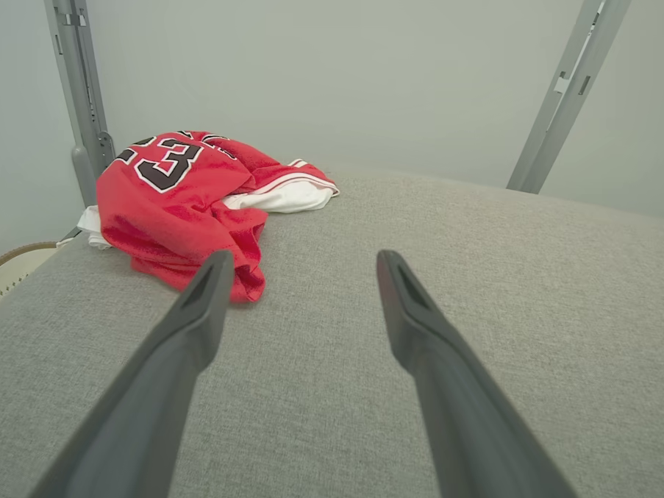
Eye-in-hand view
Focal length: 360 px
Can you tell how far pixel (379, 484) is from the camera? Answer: 7.5 in
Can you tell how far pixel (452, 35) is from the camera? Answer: 27.1 in
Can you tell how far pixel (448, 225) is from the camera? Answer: 15.3 in
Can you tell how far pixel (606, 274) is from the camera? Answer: 13.9 in
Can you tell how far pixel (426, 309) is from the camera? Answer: 3.3 in
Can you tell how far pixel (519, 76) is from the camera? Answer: 28.3 in
